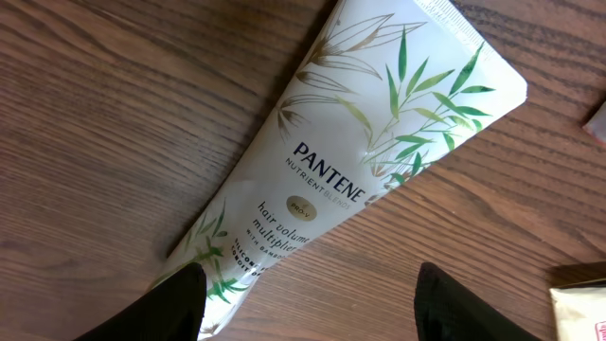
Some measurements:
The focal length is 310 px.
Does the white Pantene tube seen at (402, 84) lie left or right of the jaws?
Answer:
Right, I think.
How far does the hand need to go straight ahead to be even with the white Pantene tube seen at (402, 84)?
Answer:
3.9 centimeters.
